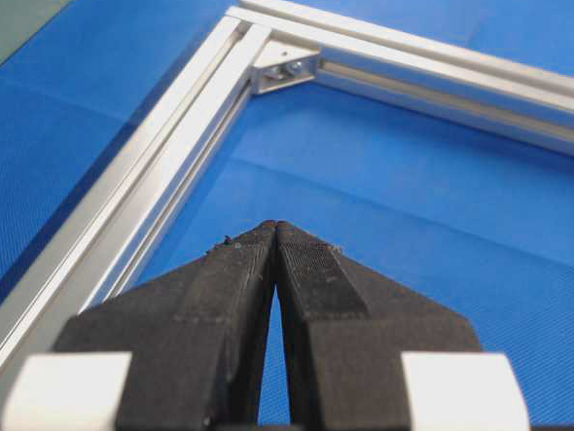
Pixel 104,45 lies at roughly 37.3 cm from the camera.
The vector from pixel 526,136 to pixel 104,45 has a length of 25.1 cm.
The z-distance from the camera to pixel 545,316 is 27.2 cm.
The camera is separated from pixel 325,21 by 36.3 cm.
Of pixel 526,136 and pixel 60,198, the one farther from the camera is pixel 526,136.
